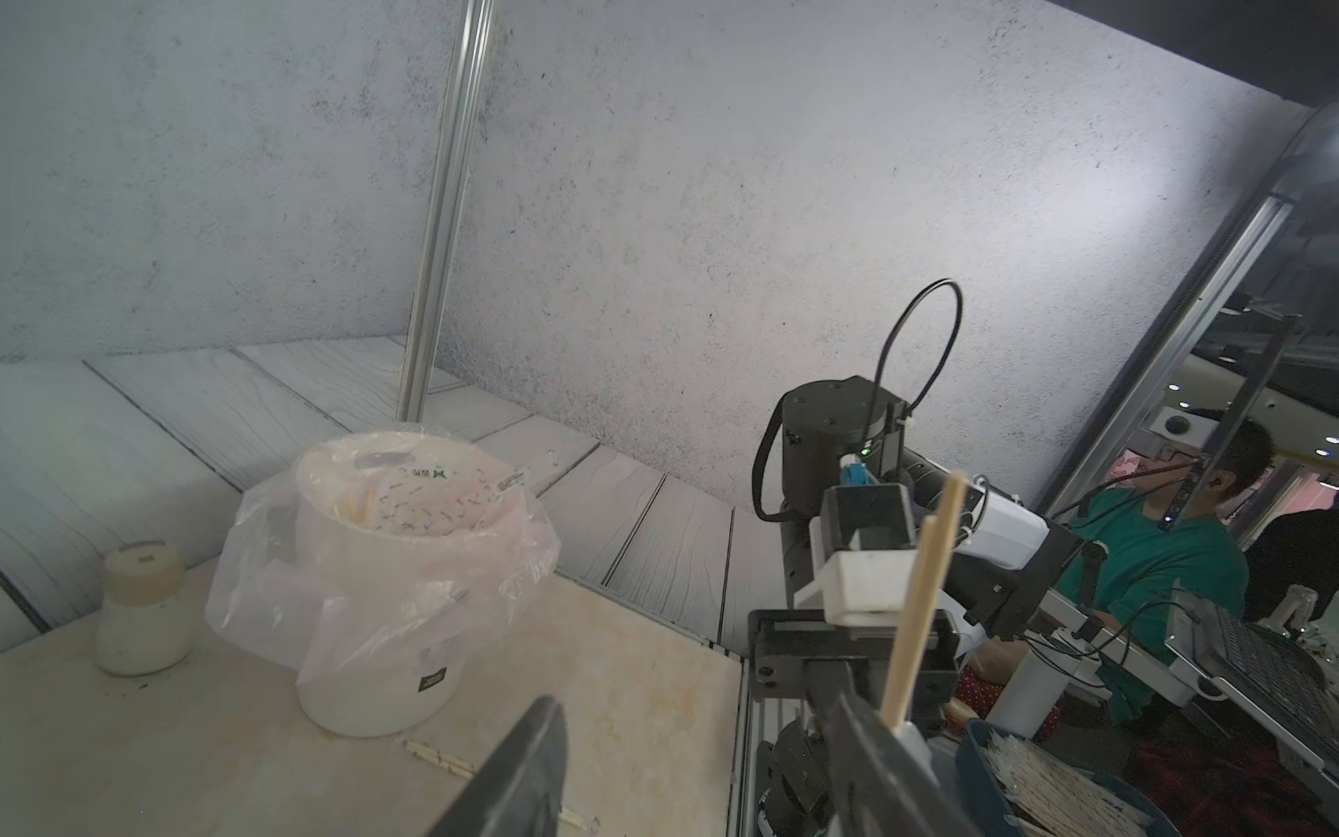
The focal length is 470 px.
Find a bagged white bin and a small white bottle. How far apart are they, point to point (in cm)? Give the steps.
Bagged white bin: at (392, 550), depth ≈ 38.0 cm
Small white bottle: at (146, 620), depth ≈ 42.8 cm
Offset across the image ≈ 26.7 cm
Depth offset = 42.8 - 38.0 = 4.8 cm
Straight-line distance = √(offset across the image² + depth offset²) = √(26.7² + 4.8²) = 27.1 cm
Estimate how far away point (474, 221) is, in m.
0.746
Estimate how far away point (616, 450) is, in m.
0.796
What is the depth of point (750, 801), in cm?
54.6
